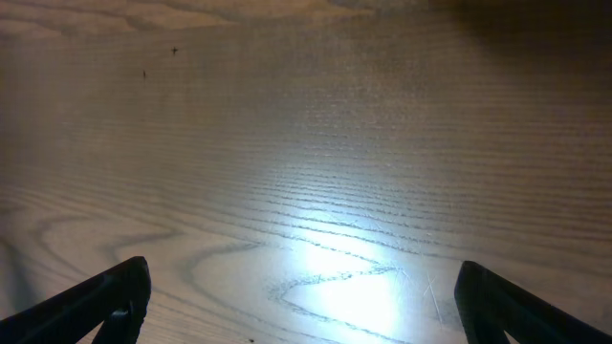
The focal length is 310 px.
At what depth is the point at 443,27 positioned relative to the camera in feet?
0.637

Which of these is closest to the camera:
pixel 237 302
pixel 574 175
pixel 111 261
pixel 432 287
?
pixel 574 175

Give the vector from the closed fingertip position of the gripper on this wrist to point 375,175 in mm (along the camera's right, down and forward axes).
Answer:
(53, -31, 131)

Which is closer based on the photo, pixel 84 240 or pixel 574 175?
pixel 574 175

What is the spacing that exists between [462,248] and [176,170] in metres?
0.241

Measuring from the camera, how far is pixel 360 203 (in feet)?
0.766

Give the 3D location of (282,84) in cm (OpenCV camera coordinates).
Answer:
(-1.5, -6.5, 23.3)

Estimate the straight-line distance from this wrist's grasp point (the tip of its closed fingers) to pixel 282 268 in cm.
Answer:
17.8

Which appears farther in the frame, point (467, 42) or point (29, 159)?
point (29, 159)

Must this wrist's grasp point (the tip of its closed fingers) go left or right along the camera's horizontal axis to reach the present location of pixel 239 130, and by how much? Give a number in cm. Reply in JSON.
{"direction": "left", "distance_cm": 5.1}

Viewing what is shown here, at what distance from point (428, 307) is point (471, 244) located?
6.0 cm

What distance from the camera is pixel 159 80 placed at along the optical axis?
0.266 meters

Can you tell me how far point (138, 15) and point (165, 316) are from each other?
0.290 meters

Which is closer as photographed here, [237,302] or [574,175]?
[574,175]

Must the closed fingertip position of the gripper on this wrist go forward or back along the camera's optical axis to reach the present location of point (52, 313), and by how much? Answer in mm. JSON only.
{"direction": "back", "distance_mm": 32}

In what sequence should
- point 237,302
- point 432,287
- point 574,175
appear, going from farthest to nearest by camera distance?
point 237,302 > point 432,287 > point 574,175

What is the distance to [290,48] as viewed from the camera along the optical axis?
226 millimetres

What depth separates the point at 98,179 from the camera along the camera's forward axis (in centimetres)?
31.2

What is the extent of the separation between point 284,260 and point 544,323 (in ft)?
0.710

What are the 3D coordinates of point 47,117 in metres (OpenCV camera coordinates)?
(-0.264, -0.055, 0.317)

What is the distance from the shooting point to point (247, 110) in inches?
9.71

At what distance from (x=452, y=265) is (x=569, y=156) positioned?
10.0 cm

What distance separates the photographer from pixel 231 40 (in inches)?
9.40

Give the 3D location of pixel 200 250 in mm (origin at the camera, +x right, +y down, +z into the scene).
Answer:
(-96, 75, 289)

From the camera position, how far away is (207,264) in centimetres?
29.0

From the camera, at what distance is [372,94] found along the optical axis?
0.706 ft

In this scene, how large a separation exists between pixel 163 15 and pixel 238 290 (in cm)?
24.6
